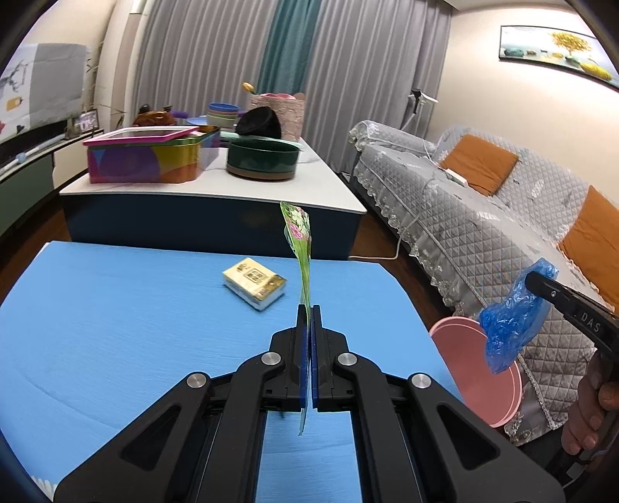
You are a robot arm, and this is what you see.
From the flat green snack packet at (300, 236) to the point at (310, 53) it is 86.6 in.
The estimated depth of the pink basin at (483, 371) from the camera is 14.6 in.
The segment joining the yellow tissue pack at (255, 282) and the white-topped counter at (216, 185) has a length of 7.0 in.
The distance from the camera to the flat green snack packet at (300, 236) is 4.7 in.
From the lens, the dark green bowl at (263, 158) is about 15.1 in away.
